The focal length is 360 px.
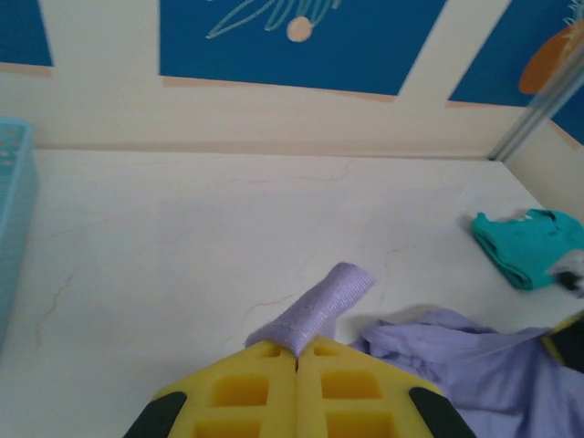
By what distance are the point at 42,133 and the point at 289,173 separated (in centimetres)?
37.1

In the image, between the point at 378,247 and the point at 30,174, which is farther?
the point at 378,247

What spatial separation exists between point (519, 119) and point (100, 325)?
929 millimetres

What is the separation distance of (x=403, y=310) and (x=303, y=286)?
0.478 feet

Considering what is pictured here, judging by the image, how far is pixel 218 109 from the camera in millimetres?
561

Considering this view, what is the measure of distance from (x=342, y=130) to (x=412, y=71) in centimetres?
15.7

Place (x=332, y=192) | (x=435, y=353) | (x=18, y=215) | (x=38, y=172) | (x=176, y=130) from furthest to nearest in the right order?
(x=332, y=192)
(x=176, y=130)
(x=38, y=172)
(x=435, y=353)
(x=18, y=215)

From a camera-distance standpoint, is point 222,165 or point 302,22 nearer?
point 302,22

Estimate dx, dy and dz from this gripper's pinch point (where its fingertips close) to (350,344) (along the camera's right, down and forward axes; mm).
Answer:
(70, 120, 347)

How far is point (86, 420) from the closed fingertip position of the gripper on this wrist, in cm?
32.9

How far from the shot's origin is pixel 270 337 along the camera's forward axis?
83 mm

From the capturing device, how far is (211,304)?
0.427 meters

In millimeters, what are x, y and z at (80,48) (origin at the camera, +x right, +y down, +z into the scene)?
(-260, -208, 435)

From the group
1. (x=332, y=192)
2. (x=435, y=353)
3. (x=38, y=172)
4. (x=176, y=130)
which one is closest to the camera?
(x=435, y=353)

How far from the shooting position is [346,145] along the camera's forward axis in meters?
0.712

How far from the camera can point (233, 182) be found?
22.51 inches

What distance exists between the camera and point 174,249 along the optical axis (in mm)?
463

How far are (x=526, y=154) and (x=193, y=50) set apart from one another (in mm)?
794

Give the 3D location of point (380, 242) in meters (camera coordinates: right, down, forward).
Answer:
(0.141, 0.038, 0.574)

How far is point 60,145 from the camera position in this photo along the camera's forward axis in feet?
1.709

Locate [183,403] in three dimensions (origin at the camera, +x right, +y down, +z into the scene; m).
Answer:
(-0.018, 0.031, 0.060)

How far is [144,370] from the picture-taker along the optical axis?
0.361 meters

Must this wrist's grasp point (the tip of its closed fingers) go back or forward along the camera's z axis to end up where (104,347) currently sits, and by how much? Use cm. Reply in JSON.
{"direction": "forward", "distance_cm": 27.1}

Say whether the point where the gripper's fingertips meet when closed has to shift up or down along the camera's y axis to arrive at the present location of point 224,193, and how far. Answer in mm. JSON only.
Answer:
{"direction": "up", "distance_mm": 73}

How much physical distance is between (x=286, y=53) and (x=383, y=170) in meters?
0.302

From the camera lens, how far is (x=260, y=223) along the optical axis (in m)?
0.532

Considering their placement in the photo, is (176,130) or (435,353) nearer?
(435,353)
